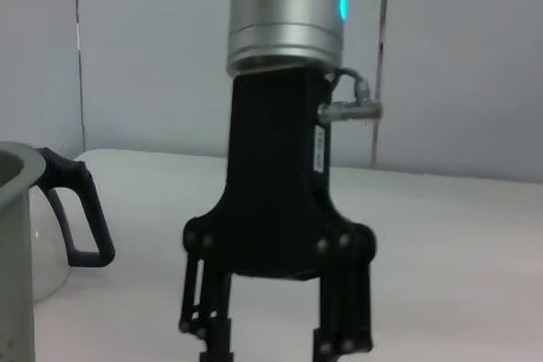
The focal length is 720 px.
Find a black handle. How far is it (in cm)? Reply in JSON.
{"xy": [63, 172], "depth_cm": 57.2}
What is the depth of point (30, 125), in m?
0.834
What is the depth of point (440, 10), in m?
0.822
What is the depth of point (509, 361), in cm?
49.7
